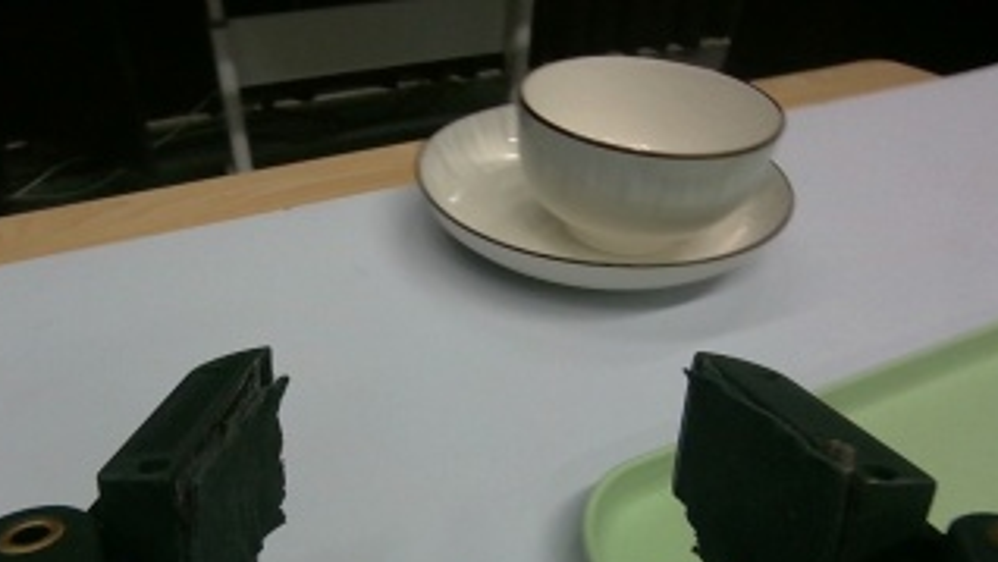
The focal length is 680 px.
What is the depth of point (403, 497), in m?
0.23
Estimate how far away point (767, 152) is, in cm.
27.1
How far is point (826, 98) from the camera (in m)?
0.55
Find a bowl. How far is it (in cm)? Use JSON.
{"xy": [651, 133], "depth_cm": 33.4}
